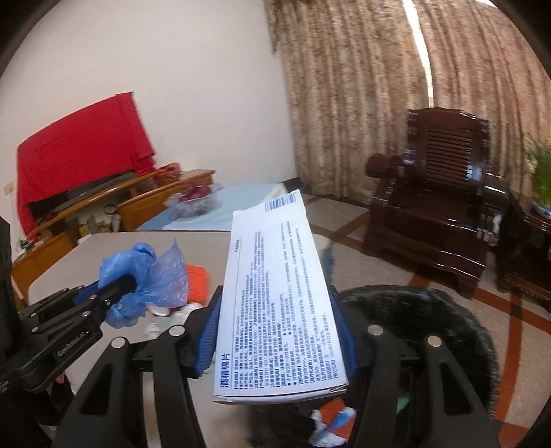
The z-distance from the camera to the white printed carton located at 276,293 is 10 cm.
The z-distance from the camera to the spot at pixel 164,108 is 149 cm.
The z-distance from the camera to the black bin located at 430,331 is 25 cm.
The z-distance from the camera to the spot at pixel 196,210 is 84 cm.
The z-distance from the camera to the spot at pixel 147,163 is 130 cm.
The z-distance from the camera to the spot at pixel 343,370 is 6 cm.
